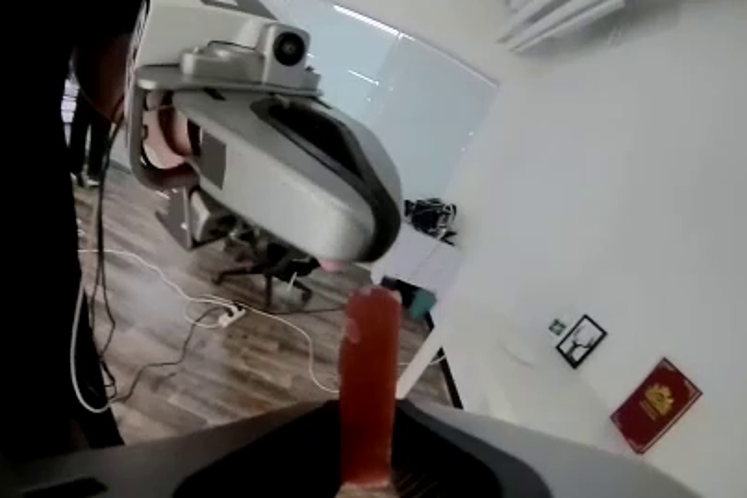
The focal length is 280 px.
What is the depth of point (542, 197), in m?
1.578
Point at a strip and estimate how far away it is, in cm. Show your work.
Pixel: (371, 382)
Endpoints: (340, 384), (395, 388)
Size in pixels = sqrt((395 - 340)**2 + (388 - 384)**2) = 55 px
Real size ~ 2.0 cm
Depth = focal length * real size / size in pixels = 280 * 2.0 / 55 = 10.2 cm
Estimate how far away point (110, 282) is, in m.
1.211
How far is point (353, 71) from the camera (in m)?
2.193
